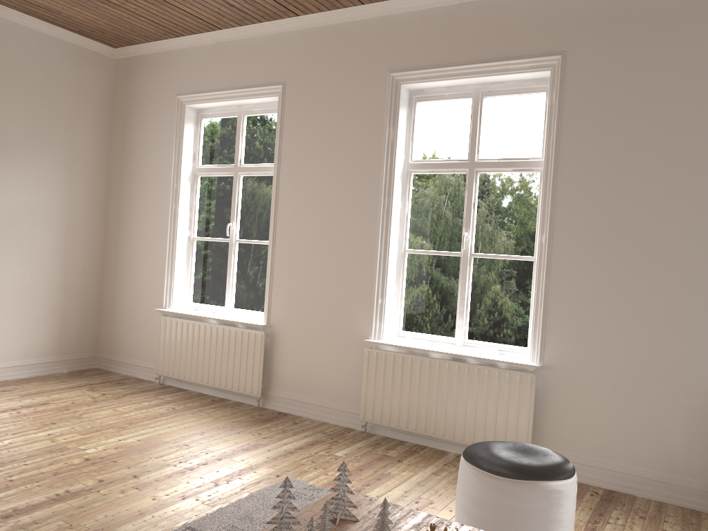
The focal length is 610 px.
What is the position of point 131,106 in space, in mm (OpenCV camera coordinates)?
(-2120, -1520, 5847)

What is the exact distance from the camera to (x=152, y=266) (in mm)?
5648

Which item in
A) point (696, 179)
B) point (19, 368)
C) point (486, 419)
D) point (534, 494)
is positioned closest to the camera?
point (534, 494)

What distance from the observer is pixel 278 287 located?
4898 mm

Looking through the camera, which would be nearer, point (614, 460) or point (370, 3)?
point (614, 460)

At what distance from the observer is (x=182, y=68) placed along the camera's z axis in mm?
5505

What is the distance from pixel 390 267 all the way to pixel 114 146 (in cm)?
322

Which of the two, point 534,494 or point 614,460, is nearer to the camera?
point 534,494

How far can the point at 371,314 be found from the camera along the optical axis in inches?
175

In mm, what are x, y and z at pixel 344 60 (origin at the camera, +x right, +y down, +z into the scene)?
(-70, -1547, 4627)

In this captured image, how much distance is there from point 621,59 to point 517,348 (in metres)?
1.90

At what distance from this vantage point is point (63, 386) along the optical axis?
5.17 meters

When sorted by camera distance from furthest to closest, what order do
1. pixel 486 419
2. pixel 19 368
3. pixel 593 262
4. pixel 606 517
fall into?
pixel 19 368 > pixel 486 419 > pixel 593 262 > pixel 606 517

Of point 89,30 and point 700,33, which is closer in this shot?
point 700,33

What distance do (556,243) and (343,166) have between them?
1.67 meters

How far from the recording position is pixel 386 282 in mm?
4437

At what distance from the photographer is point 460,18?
164 inches

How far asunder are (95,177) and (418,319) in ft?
11.4

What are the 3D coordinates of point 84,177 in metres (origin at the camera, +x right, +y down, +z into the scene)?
(-2.54, -0.83, 5.78)

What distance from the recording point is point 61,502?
9.54 feet

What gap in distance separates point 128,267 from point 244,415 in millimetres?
2080

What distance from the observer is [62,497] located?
9.72 ft

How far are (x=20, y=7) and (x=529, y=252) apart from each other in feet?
14.6
